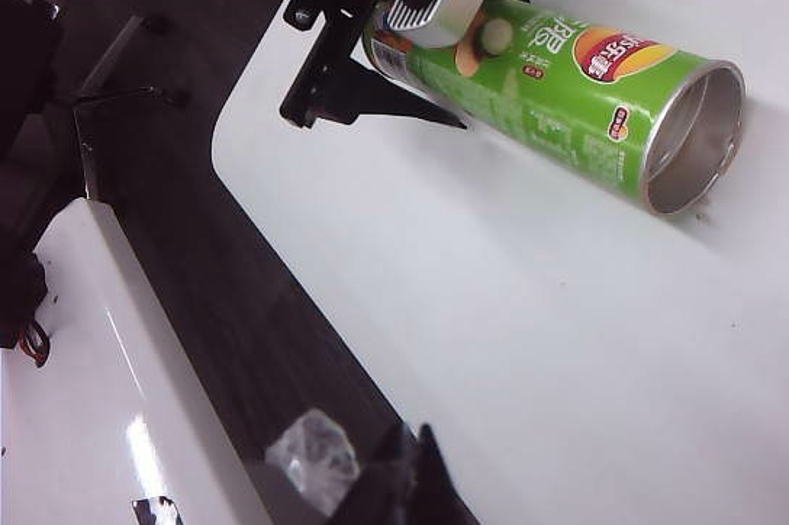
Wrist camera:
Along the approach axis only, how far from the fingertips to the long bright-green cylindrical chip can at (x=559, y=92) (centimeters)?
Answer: 19.4 centimeters
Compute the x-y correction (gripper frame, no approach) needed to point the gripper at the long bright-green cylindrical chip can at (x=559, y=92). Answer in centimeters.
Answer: right 4.1 centimeters and down 3.2 centimeters
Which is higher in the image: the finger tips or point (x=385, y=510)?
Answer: the finger tips
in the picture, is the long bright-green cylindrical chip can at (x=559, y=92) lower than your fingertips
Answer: no
